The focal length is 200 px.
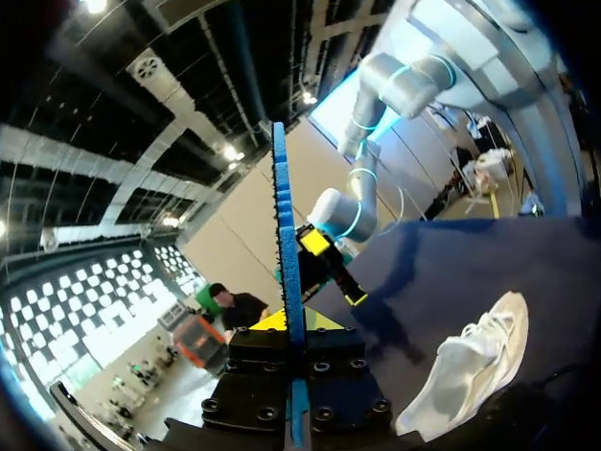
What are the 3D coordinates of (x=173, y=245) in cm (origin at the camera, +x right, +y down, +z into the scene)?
(-521.5, 77.6, 709.9)

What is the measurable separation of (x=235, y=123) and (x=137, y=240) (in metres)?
5.671

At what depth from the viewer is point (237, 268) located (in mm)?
2467

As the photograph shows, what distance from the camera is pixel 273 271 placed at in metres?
2.423

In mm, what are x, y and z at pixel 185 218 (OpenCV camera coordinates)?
(-4578, -309, 7159)

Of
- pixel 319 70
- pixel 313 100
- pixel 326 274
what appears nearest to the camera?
pixel 326 274

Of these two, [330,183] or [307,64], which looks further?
[307,64]

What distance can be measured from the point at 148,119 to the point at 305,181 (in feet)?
13.557

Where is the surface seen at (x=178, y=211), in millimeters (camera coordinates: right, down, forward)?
(-4734, -566, 6873)

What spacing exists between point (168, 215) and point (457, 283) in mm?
8263

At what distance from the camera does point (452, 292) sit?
362 millimetres

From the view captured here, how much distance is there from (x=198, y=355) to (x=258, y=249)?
228.6 centimetres

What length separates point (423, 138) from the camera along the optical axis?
7.101 ft

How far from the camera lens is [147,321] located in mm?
4881

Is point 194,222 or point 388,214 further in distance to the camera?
point 194,222

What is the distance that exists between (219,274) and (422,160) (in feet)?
9.979

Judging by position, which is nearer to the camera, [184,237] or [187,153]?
[187,153]

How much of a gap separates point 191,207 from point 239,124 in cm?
369.2

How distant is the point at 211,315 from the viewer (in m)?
5.350

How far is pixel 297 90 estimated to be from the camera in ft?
18.758

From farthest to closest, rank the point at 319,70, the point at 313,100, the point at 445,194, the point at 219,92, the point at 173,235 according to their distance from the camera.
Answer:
the point at 173,235, the point at 313,100, the point at 319,70, the point at 219,92, the point at 445,194

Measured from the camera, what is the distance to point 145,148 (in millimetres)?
3584

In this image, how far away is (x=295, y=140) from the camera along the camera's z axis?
2.142 m
